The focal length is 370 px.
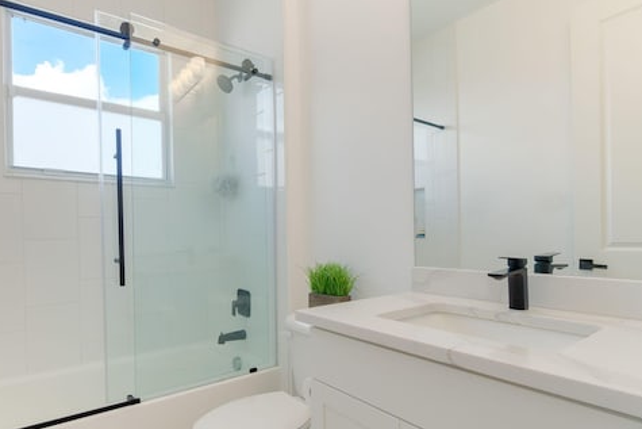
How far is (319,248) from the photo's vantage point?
1.91 metres

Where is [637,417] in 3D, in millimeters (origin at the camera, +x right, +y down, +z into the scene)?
(416, 270, 497)

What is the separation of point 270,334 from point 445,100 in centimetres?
143

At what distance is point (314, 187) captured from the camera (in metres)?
1.95

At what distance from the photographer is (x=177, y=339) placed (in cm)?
176

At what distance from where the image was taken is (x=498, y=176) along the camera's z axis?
1277mm

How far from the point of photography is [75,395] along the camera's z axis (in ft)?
6.29

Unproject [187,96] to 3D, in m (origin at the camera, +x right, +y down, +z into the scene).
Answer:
(-0.70, -0.60, 1.88)

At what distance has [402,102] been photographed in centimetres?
155

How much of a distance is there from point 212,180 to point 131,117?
0.49m

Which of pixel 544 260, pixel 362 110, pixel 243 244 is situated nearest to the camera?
pixel 544 260

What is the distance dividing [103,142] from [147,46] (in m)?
0.51

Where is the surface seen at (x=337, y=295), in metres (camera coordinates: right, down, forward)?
(0.07, 0.36, 1.60)

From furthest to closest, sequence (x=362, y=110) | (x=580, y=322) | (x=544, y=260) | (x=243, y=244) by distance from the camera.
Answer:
(x=243, y=244) → (x=362, y=110) → (x=544, y=260) → (x=580, y=322)

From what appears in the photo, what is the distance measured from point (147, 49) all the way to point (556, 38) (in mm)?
1662

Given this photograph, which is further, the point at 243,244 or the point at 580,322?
the point at 243,244

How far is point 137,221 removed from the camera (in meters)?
1.71

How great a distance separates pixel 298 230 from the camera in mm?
1951

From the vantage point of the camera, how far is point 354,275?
1.70 m

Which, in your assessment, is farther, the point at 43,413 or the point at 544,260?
the point at 43,413

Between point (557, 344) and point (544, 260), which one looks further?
point (544, 260)

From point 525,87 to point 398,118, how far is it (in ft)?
1.51

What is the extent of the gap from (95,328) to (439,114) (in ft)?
7.32
